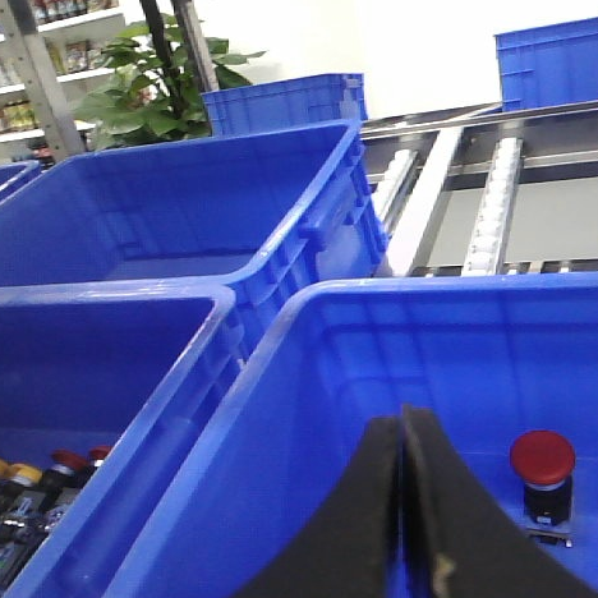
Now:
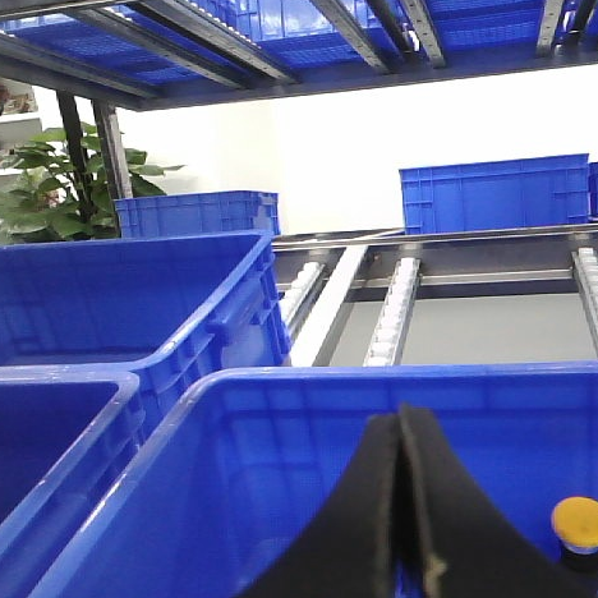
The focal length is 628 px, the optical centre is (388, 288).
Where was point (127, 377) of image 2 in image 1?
[222, 292]
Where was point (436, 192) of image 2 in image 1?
[538, 58]
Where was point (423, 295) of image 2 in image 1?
[527, 179]
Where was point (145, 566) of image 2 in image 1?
[255, 491]
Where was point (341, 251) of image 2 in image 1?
[435, 135]
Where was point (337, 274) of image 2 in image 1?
[432, 161]
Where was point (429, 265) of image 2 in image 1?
[533, 144]
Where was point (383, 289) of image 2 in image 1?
[483, 175]
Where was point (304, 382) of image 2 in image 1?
[406, 295]
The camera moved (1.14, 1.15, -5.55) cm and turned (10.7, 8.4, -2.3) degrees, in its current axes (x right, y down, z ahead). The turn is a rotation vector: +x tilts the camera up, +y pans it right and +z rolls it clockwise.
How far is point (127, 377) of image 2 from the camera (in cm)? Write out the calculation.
In image 1: (222, 292)
Lens distortion: small
Without the rotation = (222, 292) rotated by (-10.7, -8.4, 2.3) degrees = (112, 405)
Parallax in y = 405 - 377 = 28 px
Pixels from centre = 405 - 288 = 117 px
Depth = (focal length * move down - pixels from centre * move ahead) / parallax = (628 * 1.15 - 117 * (-5.55)) / 28 = (722.2 - (-649.35)) / 28 = 1371.55 / 28 = 49.0 cm
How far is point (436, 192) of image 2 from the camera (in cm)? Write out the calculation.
In image 1: (538, 58)
Lens distortion: small
Without the rotation = (538, 58) rotated by (-10.7, -8.4, 2.3) degrees = (445, 192)
Parallax in x = 445 - 436 = 9 px, too small to triangulate
Depth ≈ 148.3 cm
